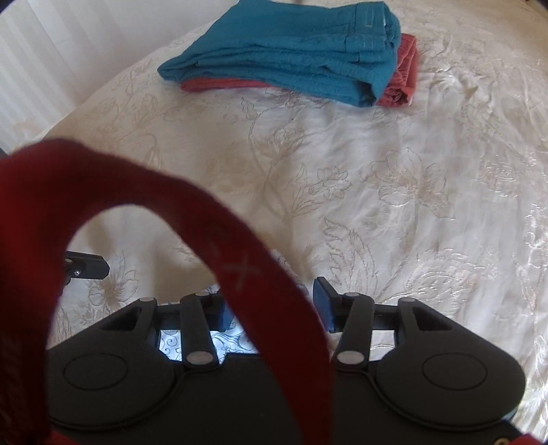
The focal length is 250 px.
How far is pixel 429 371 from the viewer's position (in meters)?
0.046

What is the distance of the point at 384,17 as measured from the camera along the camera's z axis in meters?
0.225

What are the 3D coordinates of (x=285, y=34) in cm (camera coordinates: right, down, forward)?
(1.1, -25.5, 27.6)

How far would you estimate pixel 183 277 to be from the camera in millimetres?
190

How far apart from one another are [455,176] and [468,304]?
0.107 meters

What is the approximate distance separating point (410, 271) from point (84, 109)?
51.5 centimetres

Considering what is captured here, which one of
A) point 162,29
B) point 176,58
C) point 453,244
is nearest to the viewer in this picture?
point 453,244

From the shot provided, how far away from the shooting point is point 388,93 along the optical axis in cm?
23.9

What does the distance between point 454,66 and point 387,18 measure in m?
0.121

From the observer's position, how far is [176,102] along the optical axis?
294 mm

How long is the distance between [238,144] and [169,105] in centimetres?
14.2

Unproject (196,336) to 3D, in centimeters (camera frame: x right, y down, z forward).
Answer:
(-2.3, 3.3, 6.7)

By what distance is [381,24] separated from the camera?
0.224 m

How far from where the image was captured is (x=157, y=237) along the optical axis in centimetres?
21.1

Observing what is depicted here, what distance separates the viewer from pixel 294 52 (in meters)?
0.229

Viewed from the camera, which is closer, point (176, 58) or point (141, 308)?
point (141, 308)

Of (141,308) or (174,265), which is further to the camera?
(174,265)

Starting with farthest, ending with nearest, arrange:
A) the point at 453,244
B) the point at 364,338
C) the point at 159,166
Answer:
the point at 159,166 > the point at 453,244 > the point at 364,338

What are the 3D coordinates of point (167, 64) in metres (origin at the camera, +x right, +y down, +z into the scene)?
(-0.155, -0.226, 0.287)

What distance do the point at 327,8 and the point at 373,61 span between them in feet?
0.497

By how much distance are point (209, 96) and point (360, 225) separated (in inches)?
10.01

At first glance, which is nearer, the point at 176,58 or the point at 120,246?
the point at 120,246

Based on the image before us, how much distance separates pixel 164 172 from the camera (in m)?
0.237
